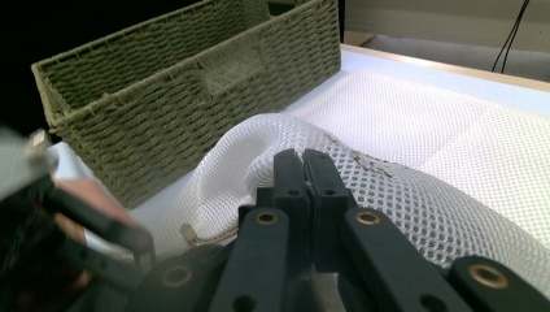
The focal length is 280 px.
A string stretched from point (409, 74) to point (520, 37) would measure 113.5 centimeters.
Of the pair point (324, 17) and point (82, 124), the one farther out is point (324, 17).
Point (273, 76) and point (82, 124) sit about 22.7 centimeters from each other.
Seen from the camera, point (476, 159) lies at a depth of 26.9 centimeters.
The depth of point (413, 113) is 33.9 centimeters.
